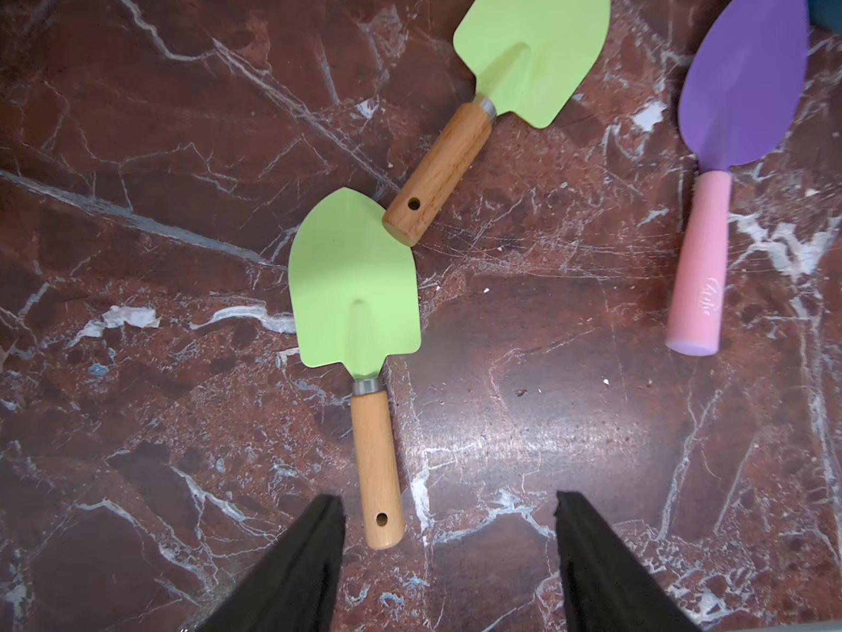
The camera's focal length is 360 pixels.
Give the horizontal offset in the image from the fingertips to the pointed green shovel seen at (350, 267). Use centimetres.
Left: 5.8 cm

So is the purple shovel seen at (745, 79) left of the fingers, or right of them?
Right

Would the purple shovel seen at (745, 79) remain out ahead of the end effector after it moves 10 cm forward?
Yes

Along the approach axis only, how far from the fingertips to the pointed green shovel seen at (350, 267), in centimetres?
14.3 cm

